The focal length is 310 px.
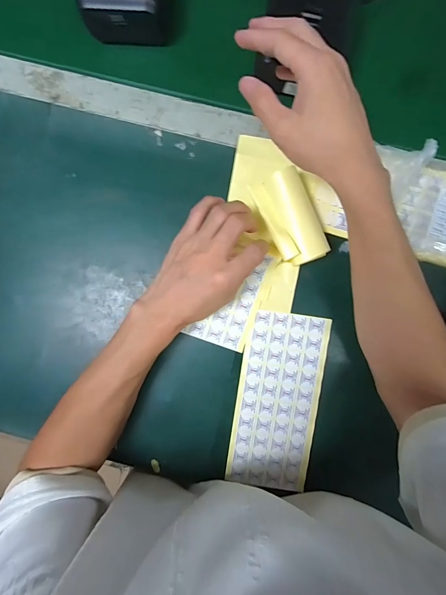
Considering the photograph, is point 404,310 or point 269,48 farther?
point 404,310

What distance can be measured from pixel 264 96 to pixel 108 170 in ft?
0.669

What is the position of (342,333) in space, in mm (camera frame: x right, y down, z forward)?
(135, 41, 352)

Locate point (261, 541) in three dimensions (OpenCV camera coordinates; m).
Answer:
(0.029, 0.184, 0.233)

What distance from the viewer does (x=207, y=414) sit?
1.222 feet

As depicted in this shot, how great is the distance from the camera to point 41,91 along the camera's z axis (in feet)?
1.172

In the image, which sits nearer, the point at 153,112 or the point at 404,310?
the point at 404,310

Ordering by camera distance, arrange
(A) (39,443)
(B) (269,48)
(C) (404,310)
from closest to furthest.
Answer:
(B) (269,48)
(C) (404,310)
(A) (39,443)

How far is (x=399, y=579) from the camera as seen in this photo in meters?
0.202

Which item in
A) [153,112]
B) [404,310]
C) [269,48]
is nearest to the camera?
[269,48]

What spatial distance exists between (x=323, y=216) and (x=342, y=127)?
0.123m

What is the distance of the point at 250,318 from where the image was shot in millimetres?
362

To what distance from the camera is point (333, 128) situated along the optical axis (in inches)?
9.03

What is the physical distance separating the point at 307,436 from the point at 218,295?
210 millimetres

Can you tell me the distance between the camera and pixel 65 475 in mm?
301

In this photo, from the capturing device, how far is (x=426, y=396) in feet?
0.905

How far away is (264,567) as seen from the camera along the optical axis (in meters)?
0.218

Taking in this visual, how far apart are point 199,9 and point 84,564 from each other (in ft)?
2.992

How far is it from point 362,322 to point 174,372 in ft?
0.713

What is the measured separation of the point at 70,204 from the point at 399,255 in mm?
350

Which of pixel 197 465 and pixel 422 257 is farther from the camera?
pixel 197 465

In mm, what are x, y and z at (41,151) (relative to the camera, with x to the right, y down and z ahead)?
(-212, -170, 360)

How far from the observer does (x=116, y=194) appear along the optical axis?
1.186 ft
